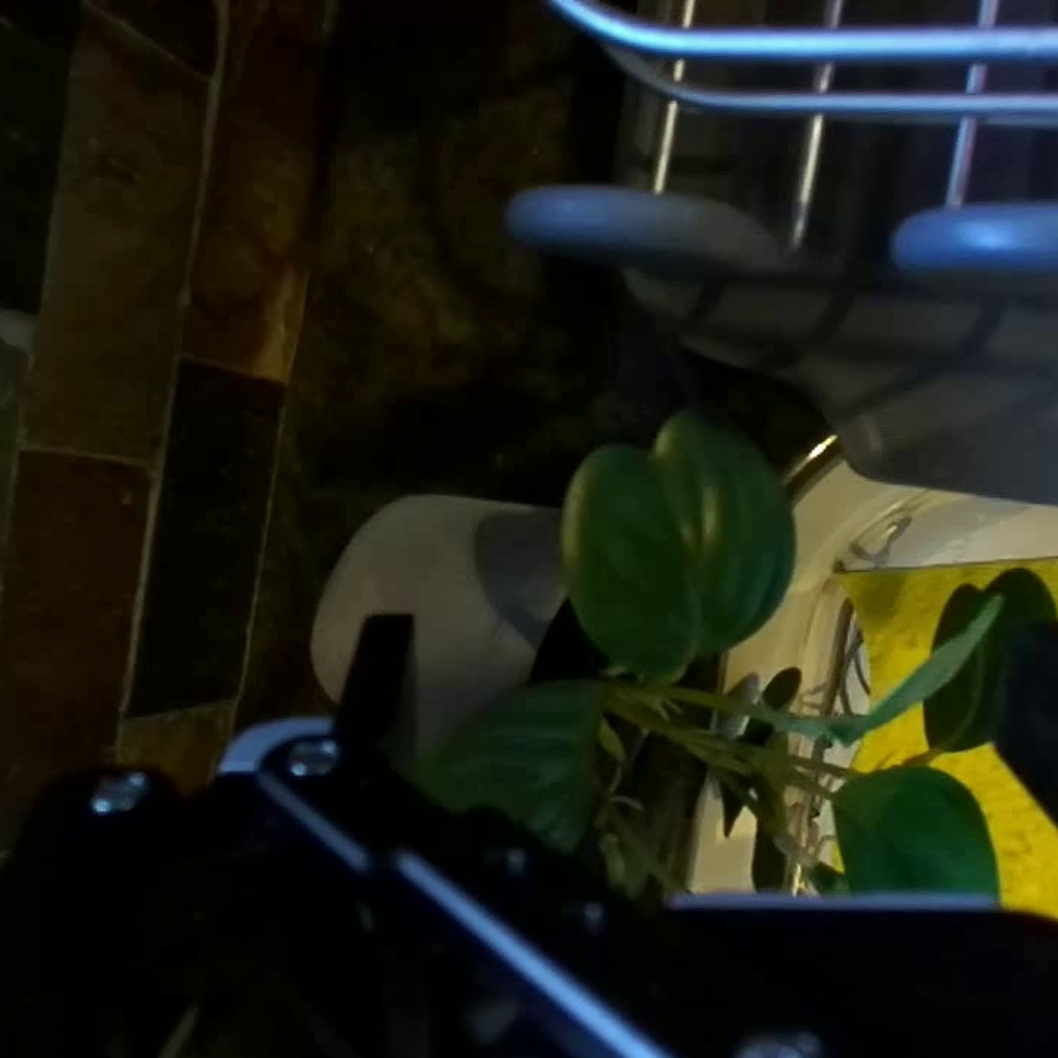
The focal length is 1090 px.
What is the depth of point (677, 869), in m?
0.30
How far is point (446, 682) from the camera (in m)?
0.23
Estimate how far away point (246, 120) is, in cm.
29.8
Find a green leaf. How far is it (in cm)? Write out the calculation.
Position in the image: (909, 820)
Edge pixels: (836, 831), (987, 831)
Apparent size = 987 - 836 = 151 px
True size ≈ 2.9 cm
Distance = focal length * true size / apparent size = 1090 * 2.9 / 151 = 20.9 cm
